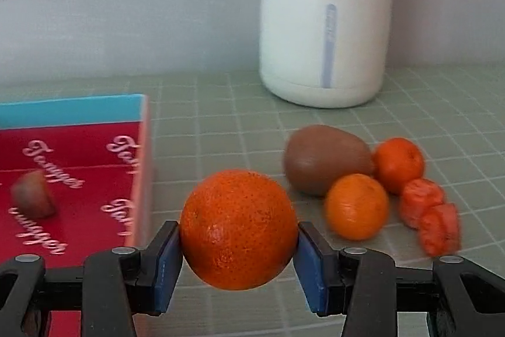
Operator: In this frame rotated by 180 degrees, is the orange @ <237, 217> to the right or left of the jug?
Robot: right
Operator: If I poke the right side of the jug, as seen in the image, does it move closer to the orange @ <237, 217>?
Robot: yes
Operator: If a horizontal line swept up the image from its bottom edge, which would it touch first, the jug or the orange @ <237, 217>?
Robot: the orange
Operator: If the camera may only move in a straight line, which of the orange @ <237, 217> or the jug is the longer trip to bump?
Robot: the jug
